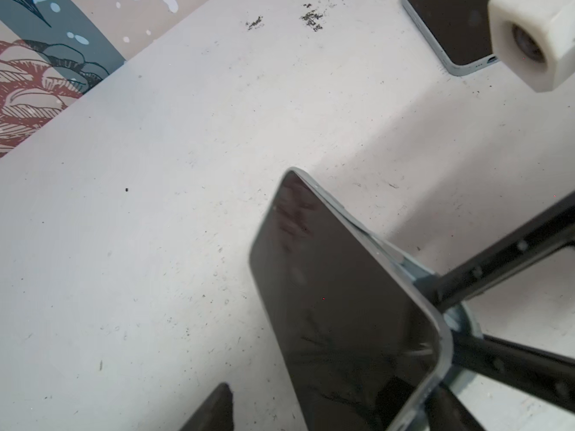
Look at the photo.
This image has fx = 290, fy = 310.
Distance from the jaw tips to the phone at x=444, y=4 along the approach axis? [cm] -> 32.4 cm.
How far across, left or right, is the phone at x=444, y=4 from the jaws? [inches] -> Right by 5.3 in.
